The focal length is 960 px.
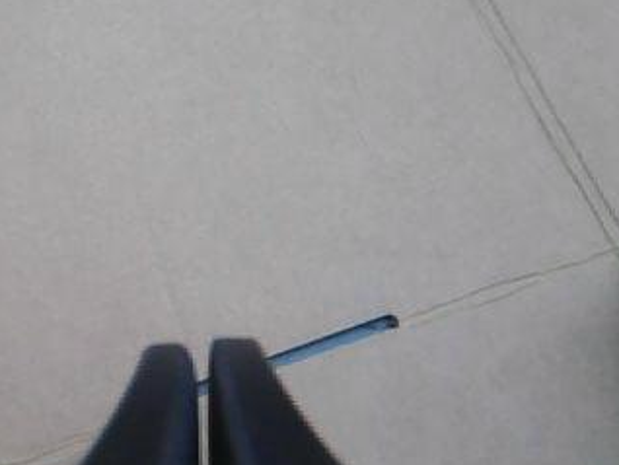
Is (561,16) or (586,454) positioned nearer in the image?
(586,454)

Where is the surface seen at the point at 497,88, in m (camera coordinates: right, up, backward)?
(0.050, 0.039, -0.268)

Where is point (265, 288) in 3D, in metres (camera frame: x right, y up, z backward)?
(-0.011, -0.014, -0.244)

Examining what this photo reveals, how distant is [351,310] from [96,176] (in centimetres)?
7.5

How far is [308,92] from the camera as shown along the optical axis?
0.26 metres

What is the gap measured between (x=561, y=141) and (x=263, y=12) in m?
0.09

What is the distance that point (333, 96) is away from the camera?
0.26 m

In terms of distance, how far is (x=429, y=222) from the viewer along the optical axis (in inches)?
9.98

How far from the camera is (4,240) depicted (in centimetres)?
24.2

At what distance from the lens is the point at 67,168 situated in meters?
0.25

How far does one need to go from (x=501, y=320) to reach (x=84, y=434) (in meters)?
0.10

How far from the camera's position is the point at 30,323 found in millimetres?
236

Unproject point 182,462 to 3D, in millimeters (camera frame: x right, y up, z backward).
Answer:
(-12, -21, -90)

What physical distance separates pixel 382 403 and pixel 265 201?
2.28 inches

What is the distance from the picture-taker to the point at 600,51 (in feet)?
0.90

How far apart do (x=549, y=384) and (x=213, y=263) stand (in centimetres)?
8.5

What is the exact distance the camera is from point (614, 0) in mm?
280

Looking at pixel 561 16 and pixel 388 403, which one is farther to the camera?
pixel 561 16

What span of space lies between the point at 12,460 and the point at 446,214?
0.12 m

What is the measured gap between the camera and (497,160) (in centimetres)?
26.1
